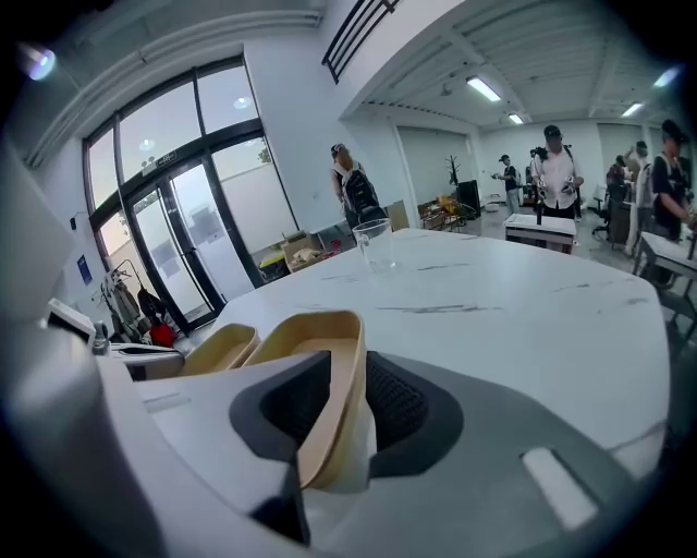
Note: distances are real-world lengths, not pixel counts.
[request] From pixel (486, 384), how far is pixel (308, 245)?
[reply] Approximately 2213 millimeters
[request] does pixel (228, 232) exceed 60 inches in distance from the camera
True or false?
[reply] True
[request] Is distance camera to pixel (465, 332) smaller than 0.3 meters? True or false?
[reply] True
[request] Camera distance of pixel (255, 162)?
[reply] Approximately 2060 millimeters
